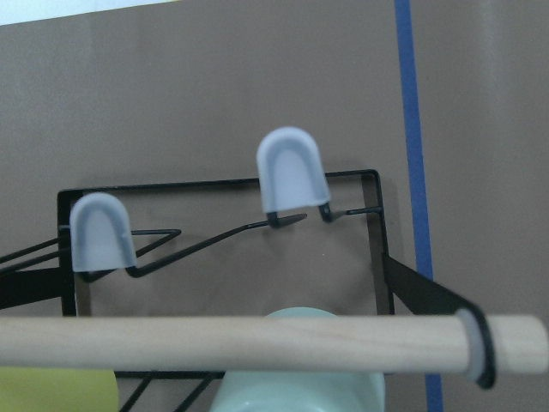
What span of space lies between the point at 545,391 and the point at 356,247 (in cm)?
15.0

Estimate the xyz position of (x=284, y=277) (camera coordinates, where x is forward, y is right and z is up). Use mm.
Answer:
(277, 7, -49)

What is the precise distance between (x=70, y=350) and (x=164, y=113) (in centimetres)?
21.8

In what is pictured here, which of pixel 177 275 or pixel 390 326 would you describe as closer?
pixel 390 326

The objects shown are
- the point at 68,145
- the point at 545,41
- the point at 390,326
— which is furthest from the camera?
the point at 68,145

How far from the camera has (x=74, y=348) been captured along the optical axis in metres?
0.104

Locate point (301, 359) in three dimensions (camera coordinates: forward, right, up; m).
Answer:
(0.098, 0.007, -0.037)

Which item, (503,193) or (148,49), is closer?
(503,193)

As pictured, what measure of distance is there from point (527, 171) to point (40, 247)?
34.9 cm

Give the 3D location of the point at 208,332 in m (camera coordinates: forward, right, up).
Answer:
(0.102, -0.017, -0.032)

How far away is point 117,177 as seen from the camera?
0.295 meters

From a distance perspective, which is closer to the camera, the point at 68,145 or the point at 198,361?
the point at 198,361

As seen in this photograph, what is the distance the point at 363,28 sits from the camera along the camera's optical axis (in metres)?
0.276

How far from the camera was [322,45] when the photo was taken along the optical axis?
0.279 metres

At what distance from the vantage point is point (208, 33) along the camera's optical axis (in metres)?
0.290

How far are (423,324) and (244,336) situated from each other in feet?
0.145

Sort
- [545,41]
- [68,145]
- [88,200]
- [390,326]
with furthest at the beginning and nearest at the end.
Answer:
[68,145] → [545,41] → [88,200] → [390,326]

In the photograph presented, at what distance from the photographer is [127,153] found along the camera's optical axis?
0.295 metres

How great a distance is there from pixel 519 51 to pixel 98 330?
0.295m

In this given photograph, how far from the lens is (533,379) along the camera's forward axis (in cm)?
25.5

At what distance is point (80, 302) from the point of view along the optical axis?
0.966 feet

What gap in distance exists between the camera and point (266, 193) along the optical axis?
121 mm

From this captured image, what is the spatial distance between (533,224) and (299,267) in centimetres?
15.5
